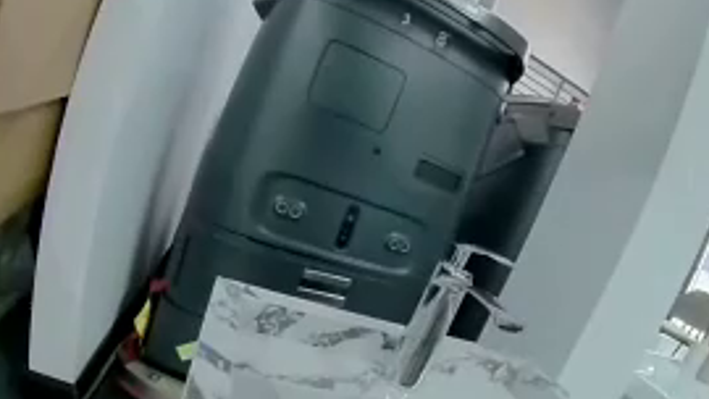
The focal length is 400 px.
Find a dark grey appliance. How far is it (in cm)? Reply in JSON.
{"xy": [366, 153], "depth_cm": 71.6}
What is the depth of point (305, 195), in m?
0.70
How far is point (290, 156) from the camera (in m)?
0.68
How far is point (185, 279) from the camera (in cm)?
70.5
